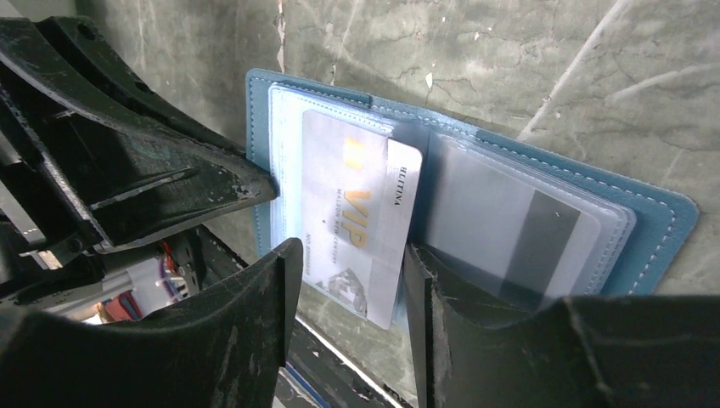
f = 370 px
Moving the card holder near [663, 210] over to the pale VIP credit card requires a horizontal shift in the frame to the left.
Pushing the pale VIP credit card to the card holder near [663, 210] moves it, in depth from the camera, closer
